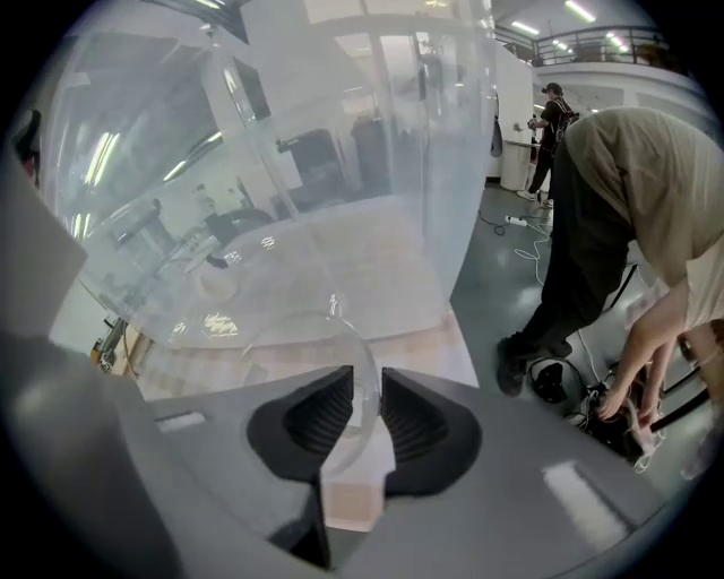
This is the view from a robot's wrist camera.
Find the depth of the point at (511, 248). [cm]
I'd estimate 120.0 centimetres.
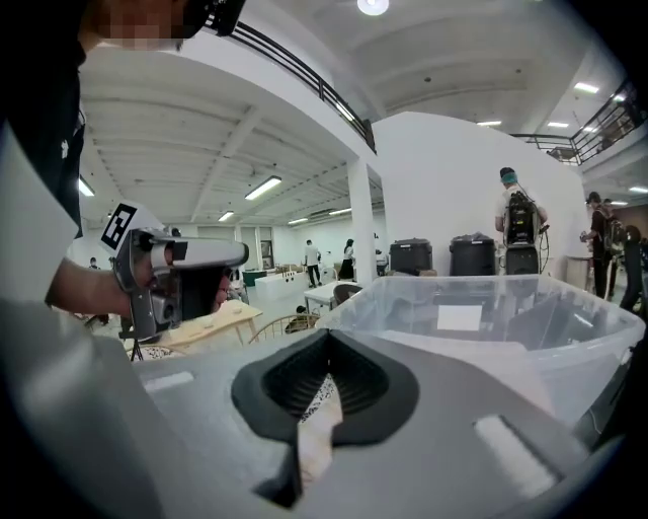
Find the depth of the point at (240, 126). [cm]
I'd estimate 126.9 centimetres.
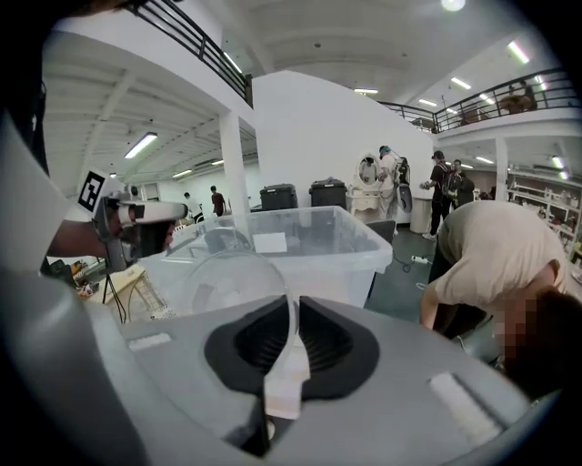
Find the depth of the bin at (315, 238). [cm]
I'd estimate 58.4 centimetres.
